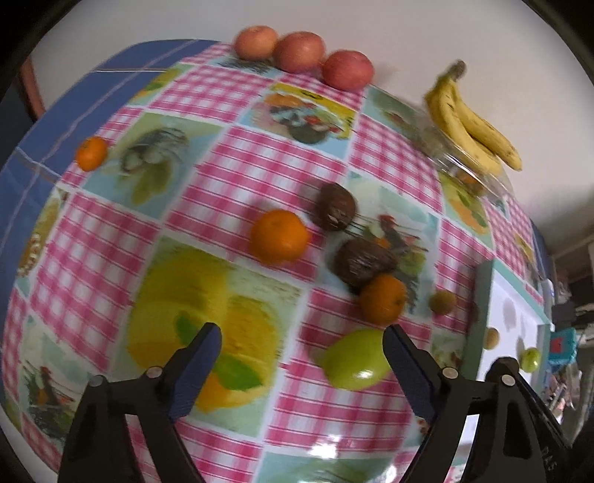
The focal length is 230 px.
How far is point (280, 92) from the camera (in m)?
0.224
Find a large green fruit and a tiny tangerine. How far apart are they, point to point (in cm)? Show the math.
Large green fruit: at (353, 364), depth ~ 12.3 cm
Tiny tangerine: at (279, 237), depth ~ 13.8 cm
Gap in the image plane ~ 8.8 cm
Depth gap = 13.8 - 12.3 = 1.5 cm
Distance = sqrt(gap in the image plane**2 + depth gap**2) = sqrt(8.8**2 + 1.5**2) = 8.9 cm
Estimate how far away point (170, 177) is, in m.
0.162
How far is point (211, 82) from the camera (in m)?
0.206
